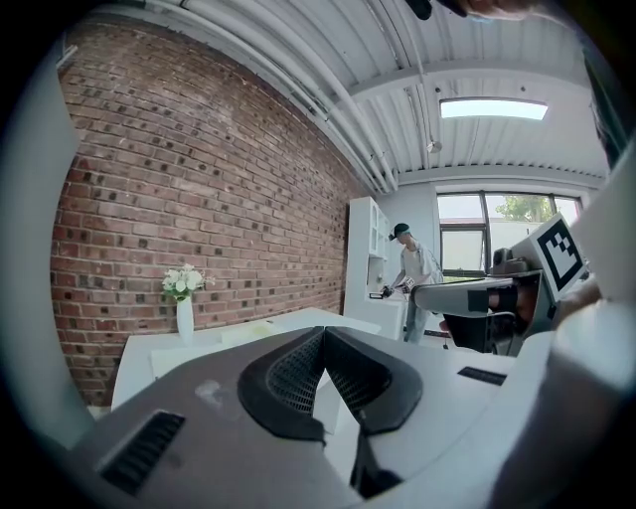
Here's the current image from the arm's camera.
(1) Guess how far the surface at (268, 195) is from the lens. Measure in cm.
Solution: 91.2 centimeters
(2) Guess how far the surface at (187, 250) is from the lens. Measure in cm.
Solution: 55.7 centimeters
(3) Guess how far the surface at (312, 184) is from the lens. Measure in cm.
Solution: 125.5 centimeters
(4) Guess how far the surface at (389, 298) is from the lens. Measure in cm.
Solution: 155.1 centimeters
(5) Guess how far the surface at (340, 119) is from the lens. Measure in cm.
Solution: 113.0 centimeters
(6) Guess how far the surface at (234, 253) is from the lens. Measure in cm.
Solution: 74.8 centimeters
